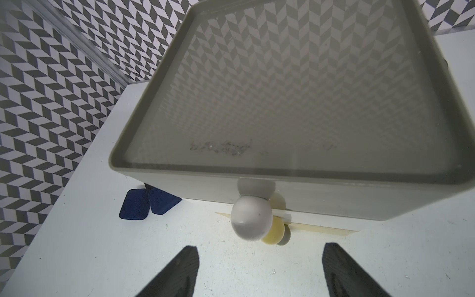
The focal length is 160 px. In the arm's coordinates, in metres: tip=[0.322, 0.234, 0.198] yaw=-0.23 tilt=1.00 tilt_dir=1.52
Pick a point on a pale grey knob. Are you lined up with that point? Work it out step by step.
Pale grey knob: at (251, 221)
Where the gripper would land if lowered straight down: (286, 253)
Gap right in the picture: about -0.004 m
Gap up in the picture: about 0.016 m
Picture right, in the arm's axes = (cos(yaw), sin(yaw)) = (cos(-0.23), sin(-0.23)) = (0.974, -0.228)
Picture up, in the arm's axes = (-sin(yaw), cos(yaw)) = (0.228, 0.974)
Move = gap right * picture right + gap up * picture up = -0.004 * (0.974, -0.228) + 0.016 * (0.228, 0.974) = (0.000, 0.016) m
New position = tip + move = (0.322, 0.234) + (0.000, 0.016) = (0.322, 0.250) m
Distance to move = sqrt(0.000^2 + 0.016^2) = 0.016 m
Lined up (within 0.02 m)? 0.016 < 0.02, so yes
